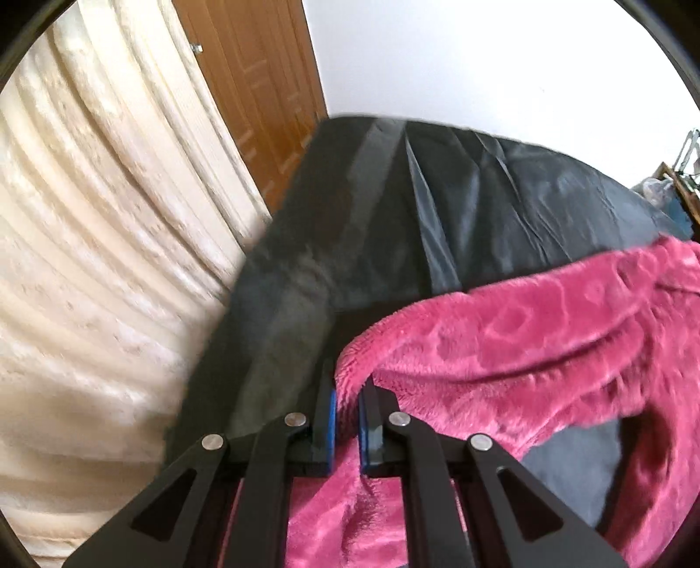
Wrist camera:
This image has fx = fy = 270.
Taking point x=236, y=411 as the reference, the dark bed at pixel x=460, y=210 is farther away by 6.0 centimetres.
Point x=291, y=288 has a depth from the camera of 23.7 centimetres.
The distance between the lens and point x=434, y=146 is 30.8 centimetres.
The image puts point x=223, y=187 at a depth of 63.7 centimetres.
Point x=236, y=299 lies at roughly 24.0 centimetres from the camera.
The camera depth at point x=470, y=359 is 14.5 centimetres.
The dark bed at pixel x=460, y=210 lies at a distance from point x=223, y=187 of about 63.0 centimetres.
